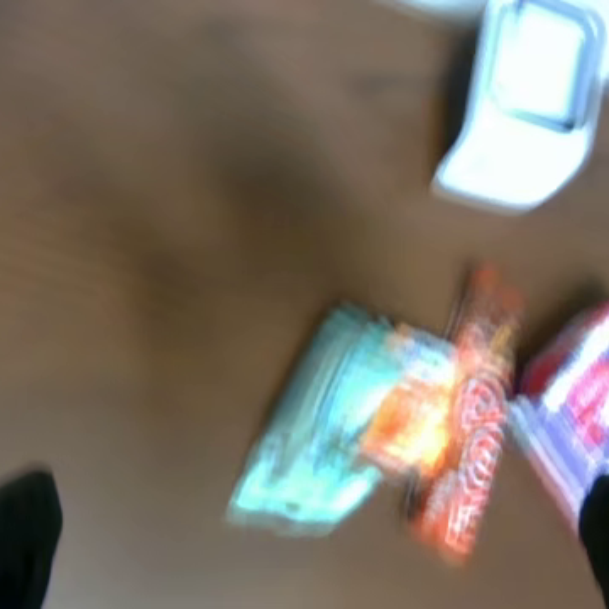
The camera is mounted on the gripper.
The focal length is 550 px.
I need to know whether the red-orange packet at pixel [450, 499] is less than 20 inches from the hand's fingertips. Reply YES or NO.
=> YES.
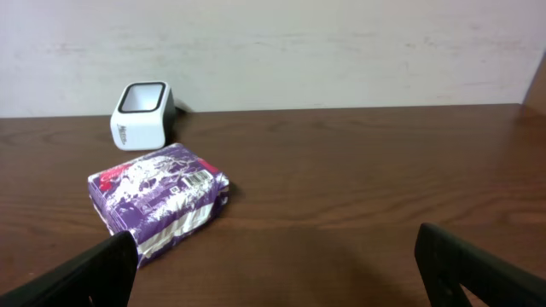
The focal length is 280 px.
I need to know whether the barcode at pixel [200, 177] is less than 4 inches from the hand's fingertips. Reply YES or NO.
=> NO.
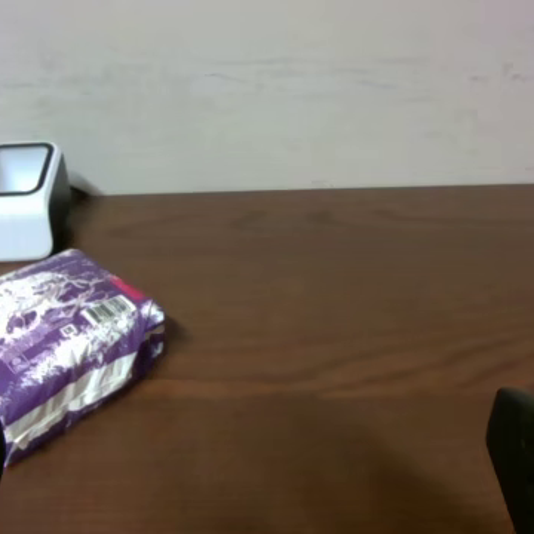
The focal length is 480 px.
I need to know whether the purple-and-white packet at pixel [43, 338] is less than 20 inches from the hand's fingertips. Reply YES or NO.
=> YES.
